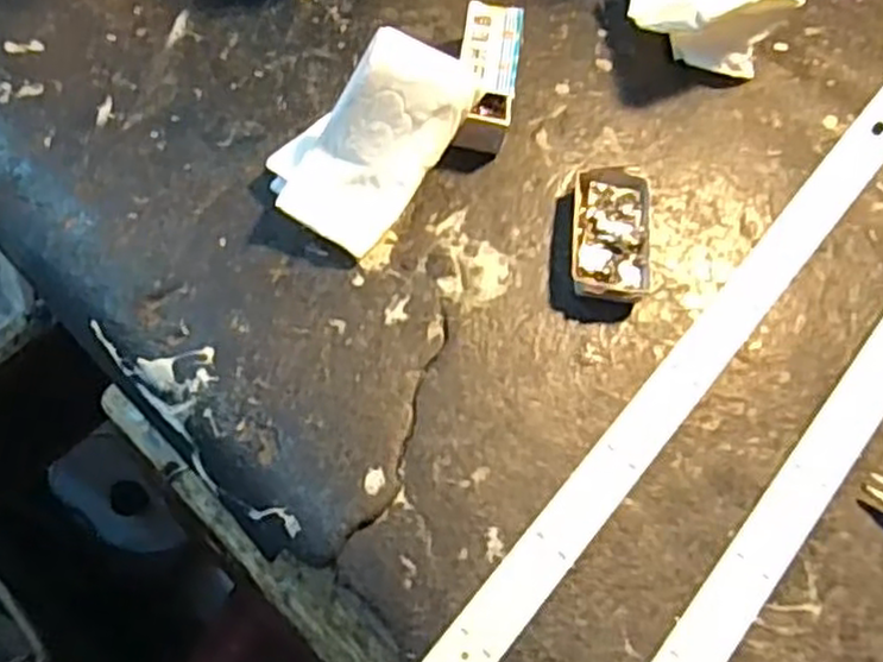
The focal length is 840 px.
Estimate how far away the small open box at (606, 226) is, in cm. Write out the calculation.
Edge pixels: (611, 167), (609, 301)
Real size ≈ 4.6 cm
Size in the image = √((611 − 609)² + (301 − 167)²) = 134 px
Distance = focal length × real size ÷ size in the image = 840 × 4.6 ÷ 134 = 28.8 cm
